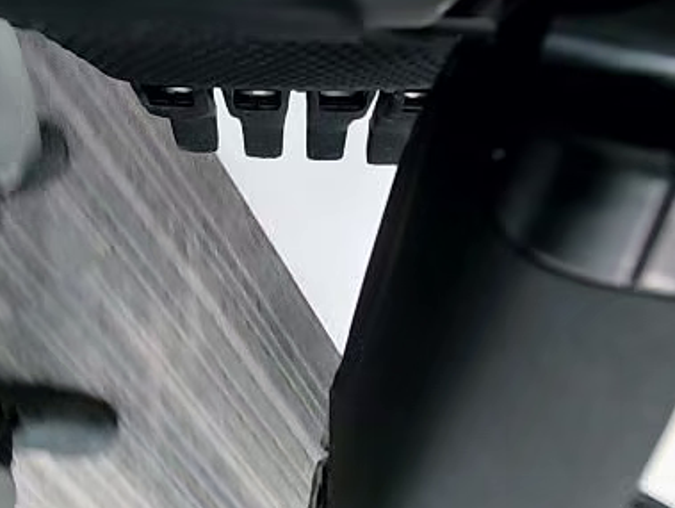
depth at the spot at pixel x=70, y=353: 58.2 centimetres
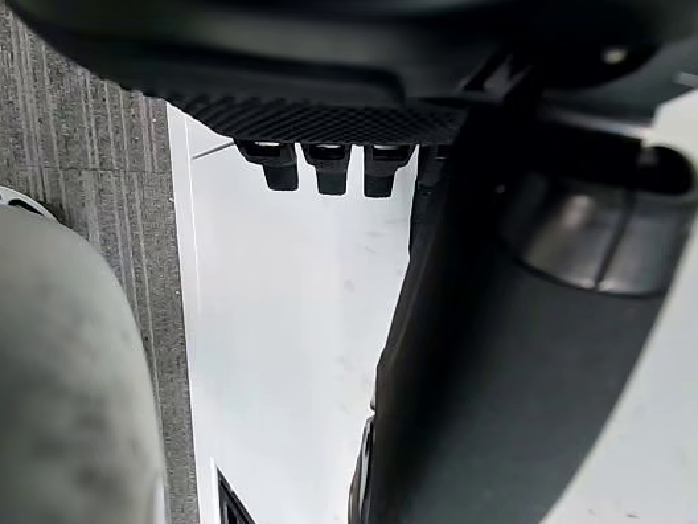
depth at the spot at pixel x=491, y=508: 5.5 centimetres
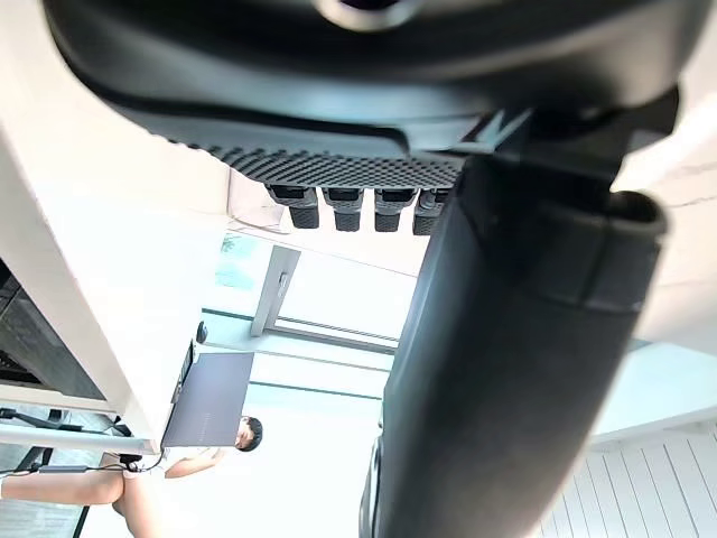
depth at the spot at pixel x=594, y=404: 4.9 centimetres
